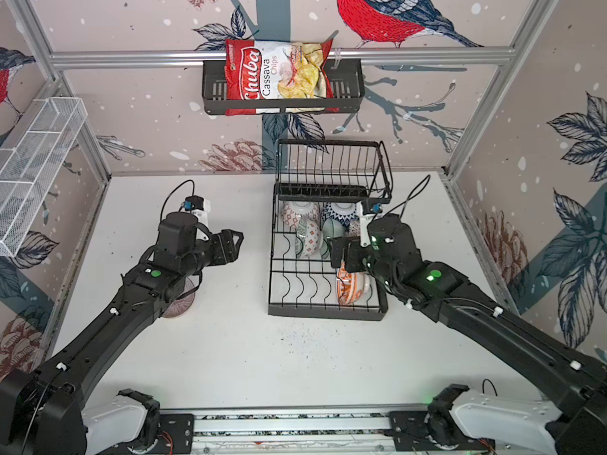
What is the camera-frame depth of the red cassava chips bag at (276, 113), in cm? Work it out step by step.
Actual size ≈ 24.5 cm
Edge pixels: (227, 115), (325, 111)
Size in the image = √((325 - 227)² + (115 - 111)²) = 98 px
Focal length ≈ 360 px
Distance from the camera = focal length × actual size / size in the image = 360 × 24.5 / 98 = 90.0 cm
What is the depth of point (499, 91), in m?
0.999
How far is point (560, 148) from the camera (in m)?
0.810
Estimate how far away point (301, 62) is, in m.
0.865
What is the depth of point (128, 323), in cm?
51.1
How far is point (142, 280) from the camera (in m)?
0.584
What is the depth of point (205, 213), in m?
0.746
